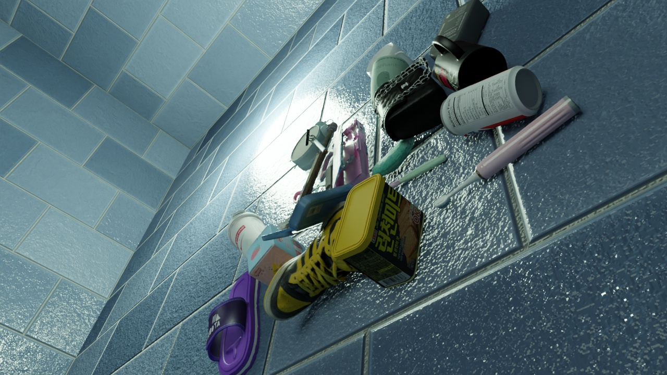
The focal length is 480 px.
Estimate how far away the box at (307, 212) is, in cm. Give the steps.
Edge pixels: (262, 239), (352, 185)
Real size across the view ≈ 18.6 cm
Size in pixels = √((352 − 262)² + (239 − 185)²) = 105 px
Depth = focal length × real size ÷ size in pixels = 480 × 18.6 ÷ 105 = 85.0 cm
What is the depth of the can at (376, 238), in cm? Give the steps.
Edge pixels: (381, 176), (382, 286)
Real size across the view ≈ 15.9 cm
Size in pixels = √((382 − 381)² + (286 − 176)²) = 110 px
Depth = focal length × real size ÷ size in pixels = 480 × 15.9 ÷ 110 = 69.4 cm
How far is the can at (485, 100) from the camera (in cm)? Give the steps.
Edge pixels: (440, 116), (540, 85)
Real size across the view ≈ 15.1 cm
Size in pixels = √((540 − 440)² + (116 − 85)²) = 105 px
Depth = focal length × real size ÷ size in pixels = 480 × 15.1 ÷ 105 = 69.0 cm
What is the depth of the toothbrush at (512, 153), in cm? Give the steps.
Edge pixels: (435, 207), (574, 102)
Real size across the view ≈ 23.2 cm
Size in pixels = √((574 − 435)² + (207 − 102)²) = 174 px
Depth = focal length × real size ÷ size in pixels = 480 × 23.2 ÷ 174 = 64.0 cm
